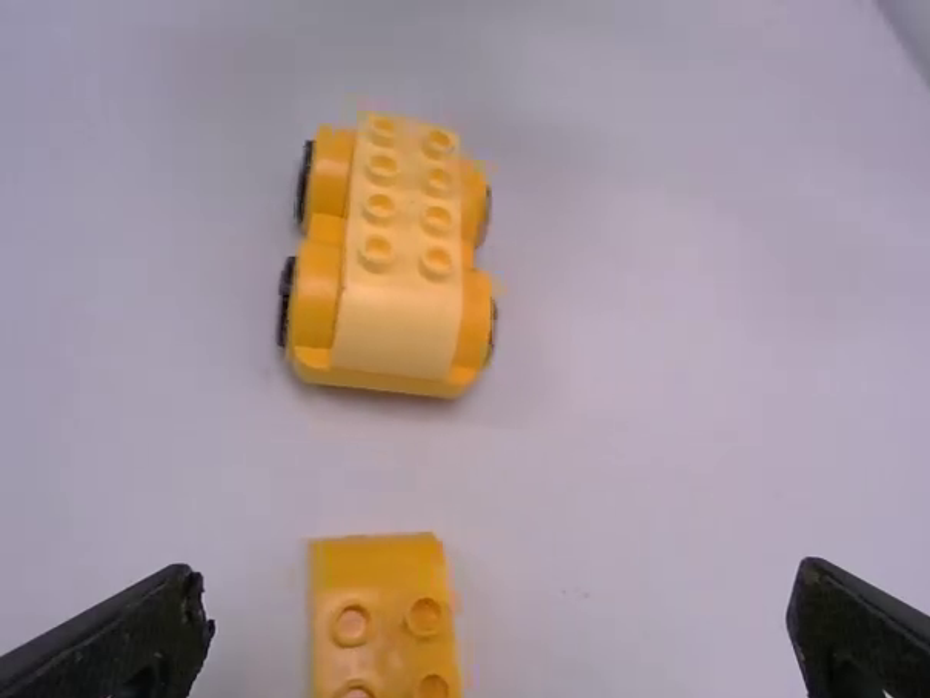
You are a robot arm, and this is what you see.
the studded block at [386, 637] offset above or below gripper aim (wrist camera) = 4 cm down.
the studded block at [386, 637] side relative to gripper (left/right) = Left.
